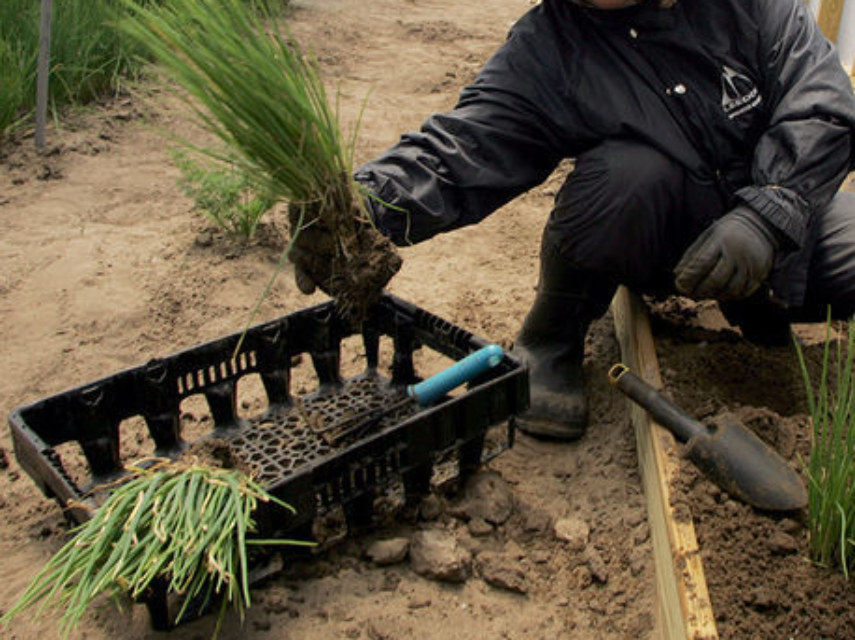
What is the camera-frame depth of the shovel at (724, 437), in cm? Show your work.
Opposite edges: (617, 365), (802, 514)
Real span parallel to the image plane ≈ 36.5 cm
Span in pixels = √((802 - 617)² + (514 - 365)²) = 238 px
Focal length ≈ 940 px
Depth = focal length × real span / span in pixels = 940 × 36.5 / 238 = 144.2 cm
